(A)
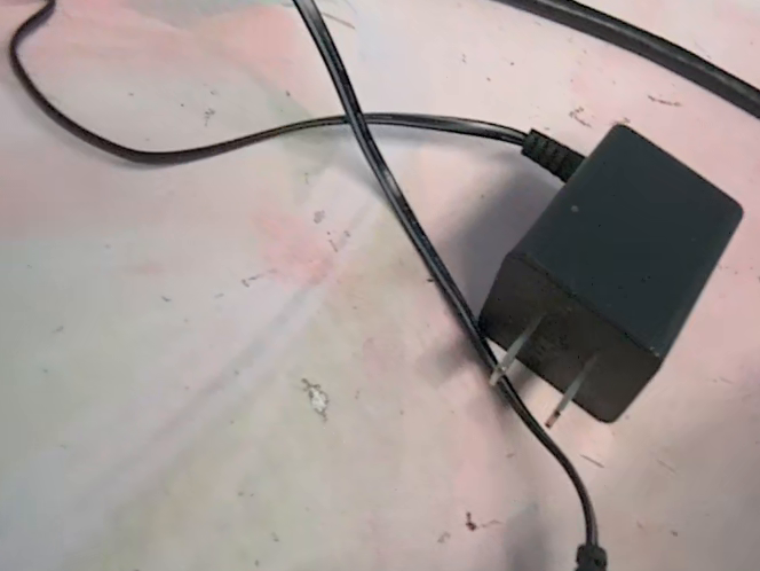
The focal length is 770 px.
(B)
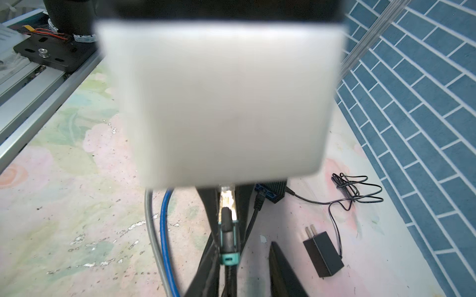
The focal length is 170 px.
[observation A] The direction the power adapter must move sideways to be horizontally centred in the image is left.
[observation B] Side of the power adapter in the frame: right.
